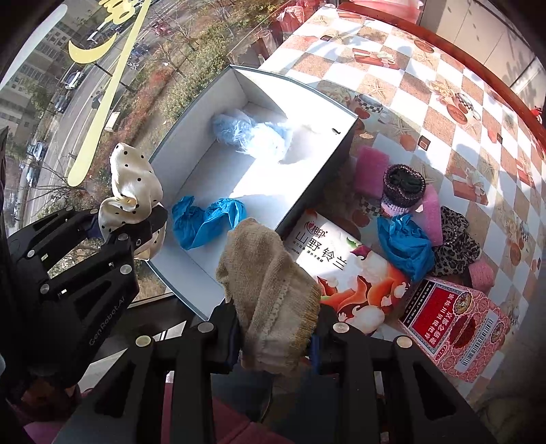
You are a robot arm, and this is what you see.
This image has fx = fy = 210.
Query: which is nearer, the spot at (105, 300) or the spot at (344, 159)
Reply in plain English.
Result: The spot at (105, 300) is in front.
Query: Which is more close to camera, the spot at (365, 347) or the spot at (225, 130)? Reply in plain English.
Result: The spot at (365, 347), it seems.
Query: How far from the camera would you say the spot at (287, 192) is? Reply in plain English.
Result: It's roughly 29.6 cm from the lens.
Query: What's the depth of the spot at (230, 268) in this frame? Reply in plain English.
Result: It's 9.6 cm away.
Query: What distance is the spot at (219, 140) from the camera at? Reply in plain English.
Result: About 30.0 cm.
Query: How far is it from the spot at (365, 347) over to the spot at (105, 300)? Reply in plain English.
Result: Just about 11.3 cm.
